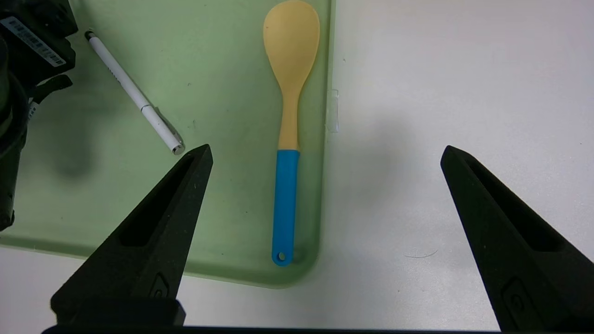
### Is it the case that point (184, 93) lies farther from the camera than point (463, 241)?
Yep

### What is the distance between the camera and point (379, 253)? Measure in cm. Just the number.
20.5

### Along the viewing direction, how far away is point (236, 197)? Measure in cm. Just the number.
22.7

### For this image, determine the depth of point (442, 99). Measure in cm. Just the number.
20.1

